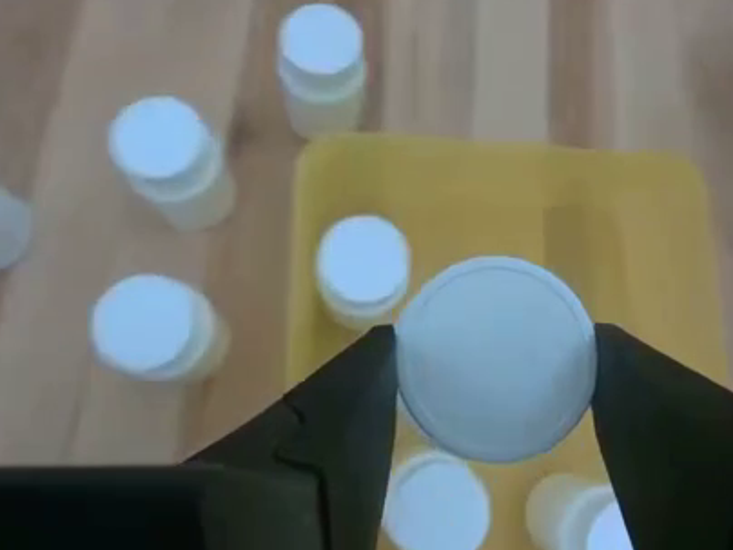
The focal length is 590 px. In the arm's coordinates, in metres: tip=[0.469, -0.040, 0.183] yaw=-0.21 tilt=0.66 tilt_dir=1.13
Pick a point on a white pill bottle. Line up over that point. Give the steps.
White pill bottle: at (494, 362)
Where the gripper would land: (495, 347)
Offset right in the picture ≈ -0.001 m
Offset up in the picture ≈ -0.003 m
Picture right, in the arm's axes = (cos(yaw), sin(yaw)) = (cos(-0.21), sin(-0.21)) = (0.978, -0.208)
Picture up, in the arm's axes = (-sin(yaw), cos(yaw)) = (0.208, 0.978)
Move = offset right × picture right + offset up × picture up = -0.001 × (0.978, -0.208) + (-0.003) × (0.208, 0.978) = (-0.002, -0.003) m
Goal = tip + move = (0.469, -0.040) + (-0.002, -0.003) = (0.467, -0.043) m
Length of the move = √((-0.002)² + (-0.003)²) = 0.004 m
Already lined up (within 0.02 m)? 0.004 < 0.02, so yes
